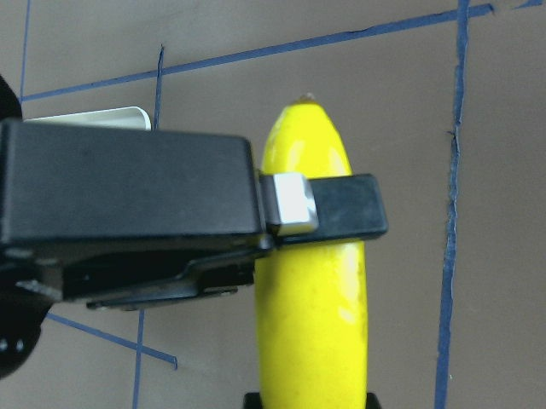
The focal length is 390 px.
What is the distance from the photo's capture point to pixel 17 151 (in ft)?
0.282

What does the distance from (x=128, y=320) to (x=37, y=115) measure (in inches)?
17.49

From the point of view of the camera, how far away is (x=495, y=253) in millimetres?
336

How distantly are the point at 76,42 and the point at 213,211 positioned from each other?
73.3 centimetres

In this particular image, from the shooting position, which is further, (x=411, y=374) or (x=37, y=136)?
(x=411, y=374)

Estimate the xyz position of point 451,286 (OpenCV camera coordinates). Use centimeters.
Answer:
(15.9, 7.5, 35.2)

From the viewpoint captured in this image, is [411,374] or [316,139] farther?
[411,374]

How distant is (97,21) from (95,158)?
68.4cm

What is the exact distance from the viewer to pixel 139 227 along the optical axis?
0.303 feet

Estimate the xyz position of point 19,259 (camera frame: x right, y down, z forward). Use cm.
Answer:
(-5.9, 1.3, 9.2)

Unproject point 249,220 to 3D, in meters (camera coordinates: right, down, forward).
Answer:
(-0.006, 0.004, 0.102)

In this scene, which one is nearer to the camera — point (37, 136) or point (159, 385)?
point (37, 136)

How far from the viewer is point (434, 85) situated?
1.211ft

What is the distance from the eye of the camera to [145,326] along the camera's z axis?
0.560 meters

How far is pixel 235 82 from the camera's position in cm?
49.5

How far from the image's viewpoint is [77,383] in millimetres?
635

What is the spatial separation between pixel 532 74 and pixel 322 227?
0.311 meters

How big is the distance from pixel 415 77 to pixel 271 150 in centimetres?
28.9

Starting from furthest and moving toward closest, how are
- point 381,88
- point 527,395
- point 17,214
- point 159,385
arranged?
1. point 159,385
2. point 381,88
3. point 527,395
4. point 17,214

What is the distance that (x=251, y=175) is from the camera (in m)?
0.106

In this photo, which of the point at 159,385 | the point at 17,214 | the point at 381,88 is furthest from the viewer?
the point at 159,385

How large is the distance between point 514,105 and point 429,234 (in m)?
0.131

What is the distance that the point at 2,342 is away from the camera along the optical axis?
0.122m
